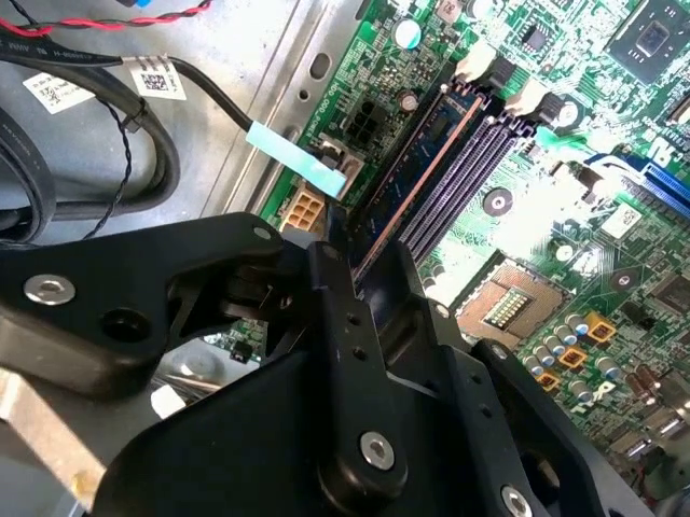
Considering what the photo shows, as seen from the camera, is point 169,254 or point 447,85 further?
point 447,85

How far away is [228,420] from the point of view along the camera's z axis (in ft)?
0.21

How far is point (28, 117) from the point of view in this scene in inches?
6.42

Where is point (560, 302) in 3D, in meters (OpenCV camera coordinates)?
(0.099, 0.020, 0.193)

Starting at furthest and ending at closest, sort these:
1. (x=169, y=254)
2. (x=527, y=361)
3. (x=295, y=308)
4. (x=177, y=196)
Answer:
(x=527, y=361), (x=177, y=196), (x=295, y=308), (x=169, y=254)

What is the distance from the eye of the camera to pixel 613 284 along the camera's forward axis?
192 millimetres

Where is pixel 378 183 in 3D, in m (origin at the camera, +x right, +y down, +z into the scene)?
(0.013, -0.027, 0.158)

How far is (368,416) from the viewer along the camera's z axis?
6.8 centimetres

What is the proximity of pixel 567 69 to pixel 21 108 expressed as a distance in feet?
0.66

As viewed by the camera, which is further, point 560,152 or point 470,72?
point 560,152

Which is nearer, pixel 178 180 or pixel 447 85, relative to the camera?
pixel 447 85

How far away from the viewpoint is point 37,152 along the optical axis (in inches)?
5.59

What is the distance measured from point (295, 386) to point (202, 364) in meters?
0.16

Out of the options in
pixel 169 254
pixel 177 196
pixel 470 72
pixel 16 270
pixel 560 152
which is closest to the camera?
pixel 16 270

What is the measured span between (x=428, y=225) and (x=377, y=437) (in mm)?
116

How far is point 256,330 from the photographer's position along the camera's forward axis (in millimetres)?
200

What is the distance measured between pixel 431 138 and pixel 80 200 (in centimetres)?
14.7

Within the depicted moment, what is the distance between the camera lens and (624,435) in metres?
0.24

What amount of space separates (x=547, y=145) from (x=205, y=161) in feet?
0.44

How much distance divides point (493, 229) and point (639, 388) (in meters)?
0.12

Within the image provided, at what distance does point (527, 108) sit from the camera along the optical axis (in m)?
0.14

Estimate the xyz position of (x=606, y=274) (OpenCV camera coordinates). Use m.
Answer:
(0.118, 0.007, 0.190)

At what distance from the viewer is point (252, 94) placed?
16.3cm
